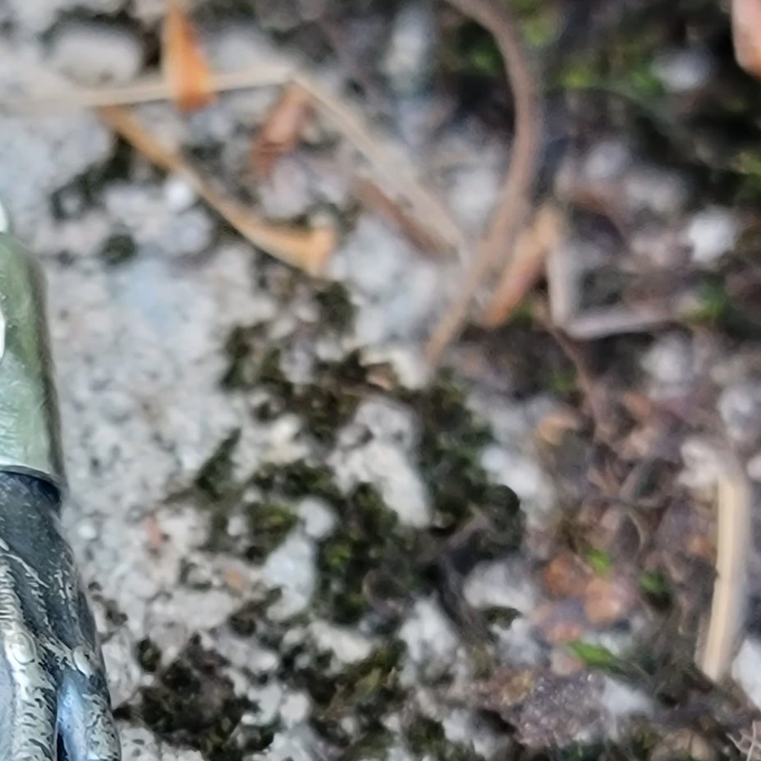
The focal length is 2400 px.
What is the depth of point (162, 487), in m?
0.111
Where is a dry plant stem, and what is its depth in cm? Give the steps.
Location: (515, 162)
Opposite edges: (433, 364), (494, 1)
Size in the image = √((494 − 433)² + (364 − 1)²) = 368 px
Physical size ≈ 1.8 cm
Distance = focal length × physical size ÷ size in the image = 2400 × 1.8 ÷ 368 = 11.7 cm
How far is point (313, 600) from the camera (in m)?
0.108
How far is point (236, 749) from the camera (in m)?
0.105
